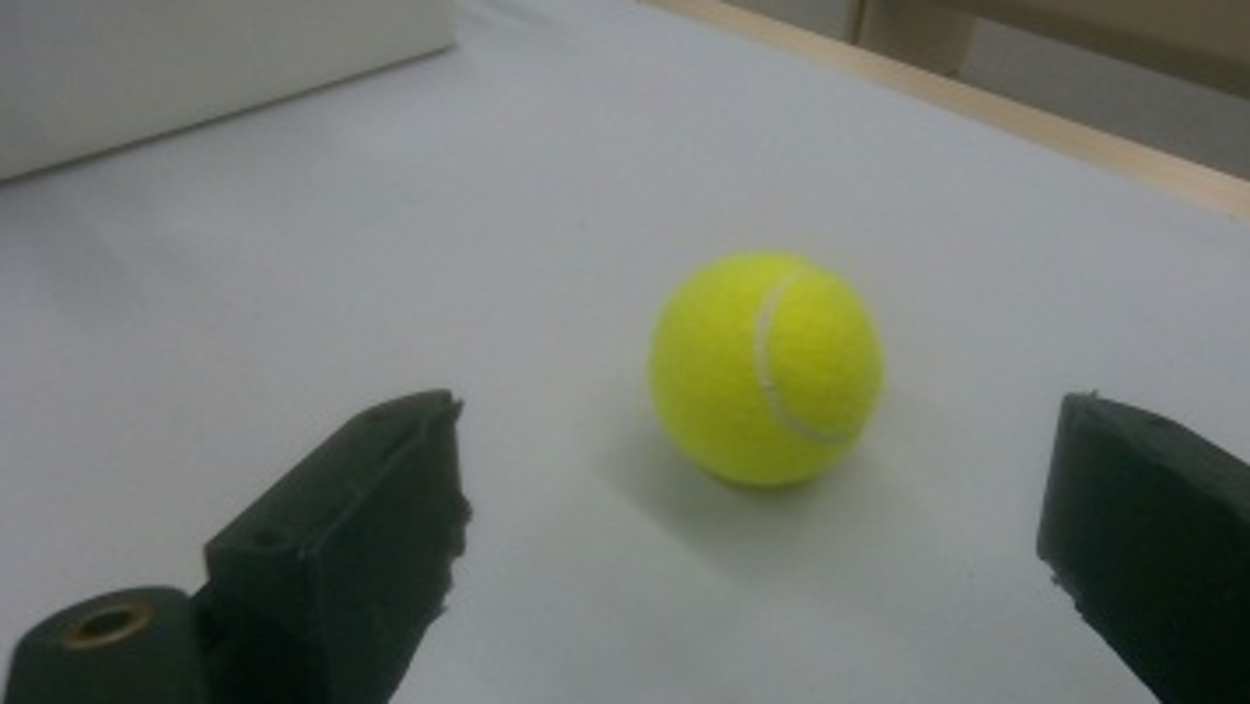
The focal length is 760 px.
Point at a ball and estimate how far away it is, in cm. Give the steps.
Location: (772, 373)
Edge pixels: (649, 369), (884, 369)
Apparent size = 884 − 649 = 235 px
Actual size ≈ 6.4 cm
Distance from the camera = focal length × actual size ÷ apparent size = 760 × 6.4 ÷ 235 = 20.7 cm
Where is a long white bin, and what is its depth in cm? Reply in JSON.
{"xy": [187, 47], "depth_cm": 35.5}
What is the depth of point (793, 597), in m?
0.212
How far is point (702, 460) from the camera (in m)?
0.212
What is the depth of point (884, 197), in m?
0.363
